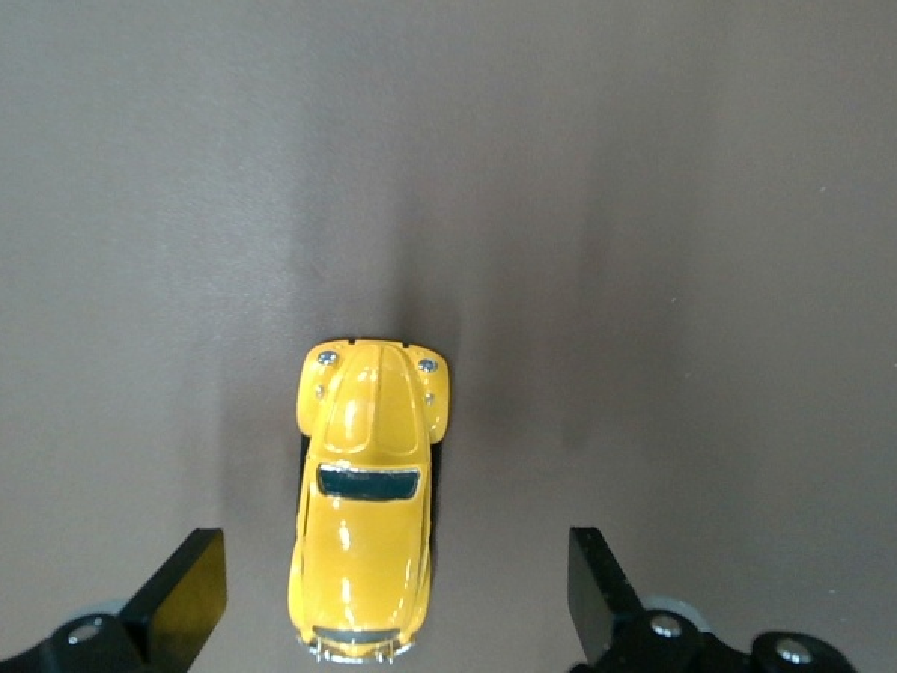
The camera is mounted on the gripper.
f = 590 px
pointing at the car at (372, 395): required horizontal and vertical move
Answer in inches.
0.3 inches to the left, 1.6 inches up
